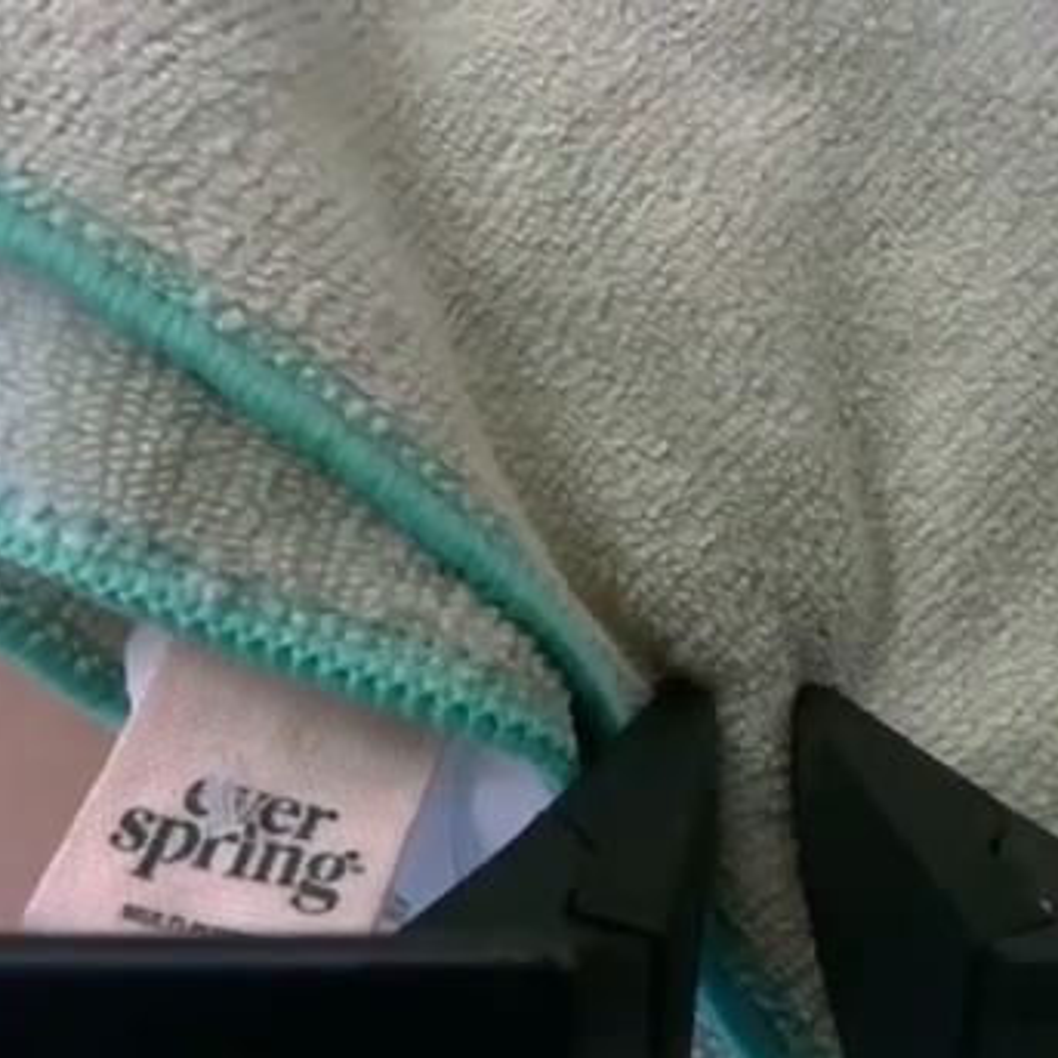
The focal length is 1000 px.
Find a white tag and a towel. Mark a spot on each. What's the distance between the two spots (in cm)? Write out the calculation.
White tag: pixel (245, 818), depth ≈ 9.0 cm
Towel: pixel (1007, 365), depth ≈ 10.4 cm
Offset in the image plane ≈ 8.6 cm
Depth offset = 10.4 − 9.0 = 1.4 cm
Distance = √(offset in the image plane² + depth offset²) = √(8.6² + 1.4²) = 8.7 cm
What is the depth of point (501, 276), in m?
0.097
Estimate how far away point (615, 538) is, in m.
0.097
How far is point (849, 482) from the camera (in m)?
0.101
